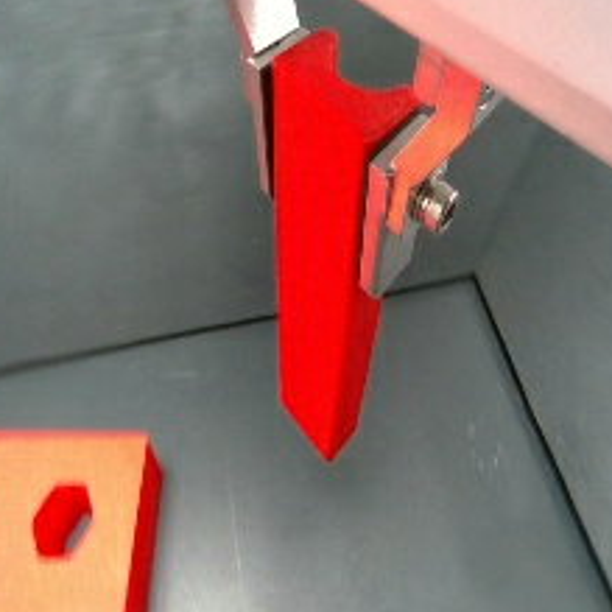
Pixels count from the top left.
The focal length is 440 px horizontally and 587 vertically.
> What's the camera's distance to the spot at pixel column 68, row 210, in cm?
33.8
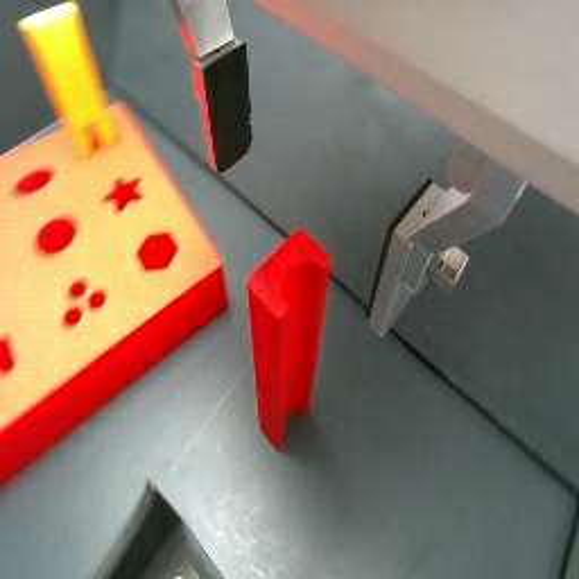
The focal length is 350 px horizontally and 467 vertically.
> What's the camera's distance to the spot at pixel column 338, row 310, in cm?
34.2
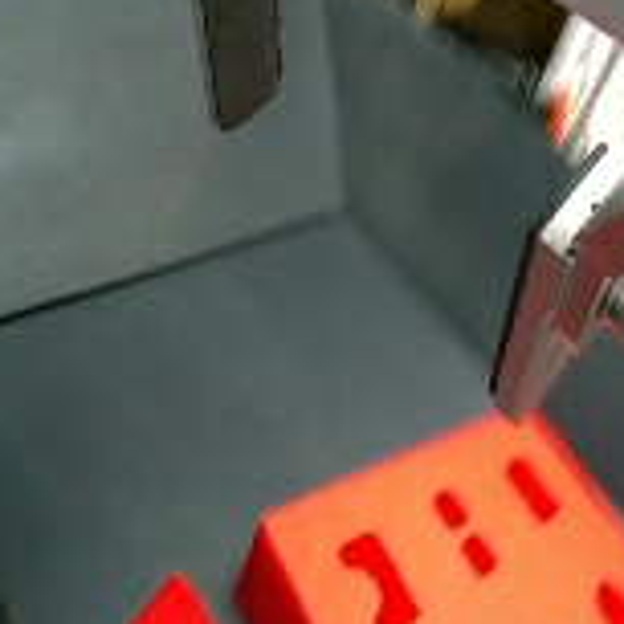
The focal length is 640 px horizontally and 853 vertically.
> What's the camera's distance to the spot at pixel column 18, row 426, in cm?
35.3
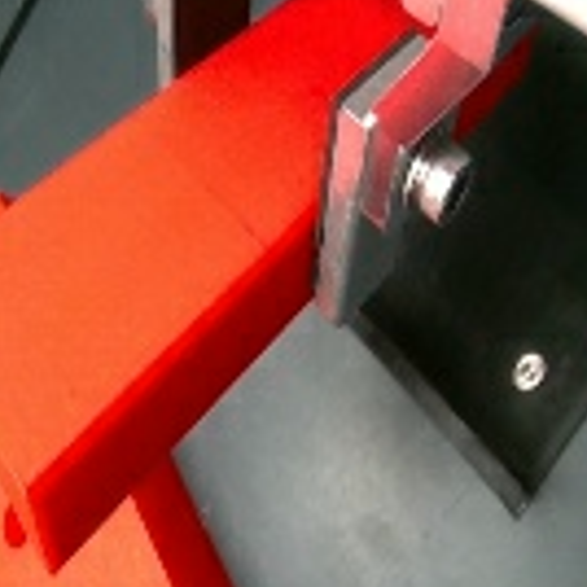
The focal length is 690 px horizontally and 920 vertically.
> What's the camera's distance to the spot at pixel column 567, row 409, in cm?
26.7
